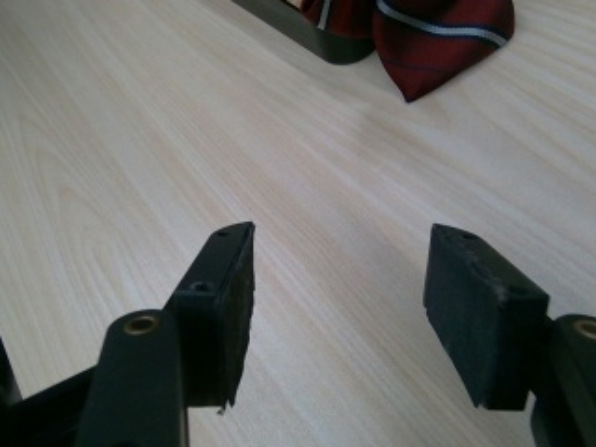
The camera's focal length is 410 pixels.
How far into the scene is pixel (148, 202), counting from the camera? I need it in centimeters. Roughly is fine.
22

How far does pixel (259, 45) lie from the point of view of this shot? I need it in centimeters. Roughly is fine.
24

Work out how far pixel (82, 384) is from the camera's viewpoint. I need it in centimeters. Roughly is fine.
6

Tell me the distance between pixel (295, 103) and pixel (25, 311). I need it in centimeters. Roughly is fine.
18

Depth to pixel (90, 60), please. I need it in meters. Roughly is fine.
0.28

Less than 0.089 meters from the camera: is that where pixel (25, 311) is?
No

